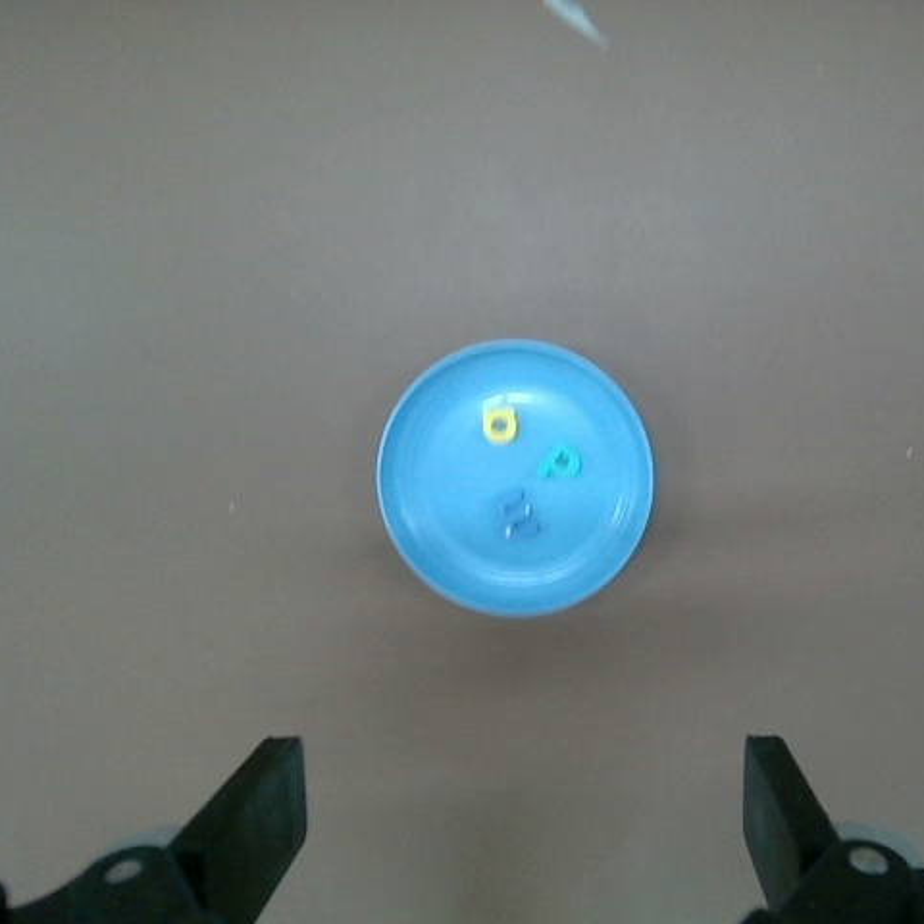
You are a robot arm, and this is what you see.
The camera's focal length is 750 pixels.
**Question:** side-to-side offset of the blue plate near <514, 472> from fingertips
A. 3.3 cm right
B. 3.3 cm left
**Answer:** B. 3.3 cm left

**Question:** tell me up or down in the wrist image to point at the blue plate near <514, 472>
A. down
B. up
**Answer:** B. up

**Question:** Estimate how far from the lens the blue plate near <514, 472> is.
A. 54.6 cm
B. 5.3 cm
C. 11.5 cm
D. 25.0 cm
**Answer:** A. 54.6 cm

